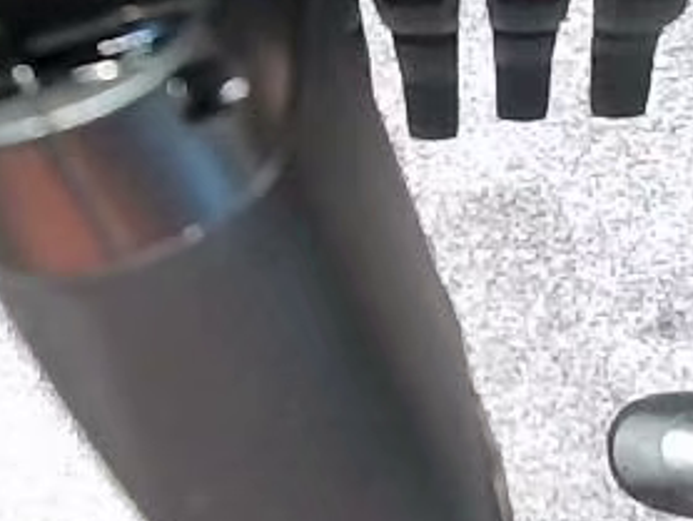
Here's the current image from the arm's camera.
Is the separation between point (557, 325) and the camera under 10 in? Answer: No
How far is point (631, 305) to point (362, 422)? (in inches) Roughly is fine. Digits only. Answer: 18
Tell me the distance from the viewpoint to point (664, 372). (in inches) Roughly is fine. Digits only. Answer: 18
How far is point (375, 467) from point (686, 454)? (in inches) Roughly is fine. Digits only. Answer: 17
Please report the distance between the lens and point (686, 454). (in inches) Roughly is fine. Digits only. Answer: 17
What is the Euclidean distance between point (557, 325) and point (664, 372)? (in inches) Roughly is fine. Digits only. Answer: 3
Along the optical axis, what's the offset from point (375, 467) to point (539, 439)? (in inches) Roughly is fine. Digits only. Answer: 16
Check which of point (362, 422) and point (631, 305) is farther from the camera. Answer: point (631, 305)
